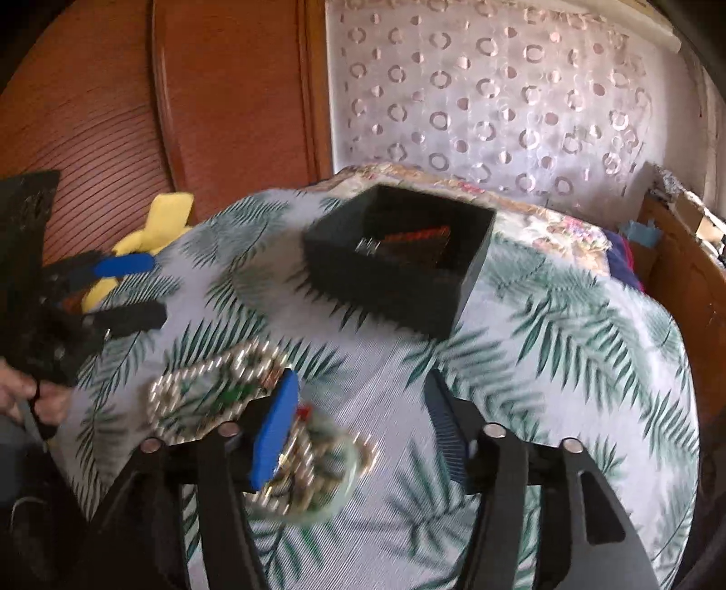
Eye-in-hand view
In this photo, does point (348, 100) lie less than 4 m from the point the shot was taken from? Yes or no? yes
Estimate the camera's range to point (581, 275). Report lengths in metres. 0.244 m
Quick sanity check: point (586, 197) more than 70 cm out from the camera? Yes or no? yes
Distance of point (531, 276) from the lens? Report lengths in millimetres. 246 mm
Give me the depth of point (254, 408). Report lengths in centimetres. 8.7 cm
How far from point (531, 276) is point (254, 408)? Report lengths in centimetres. 27.1 cm
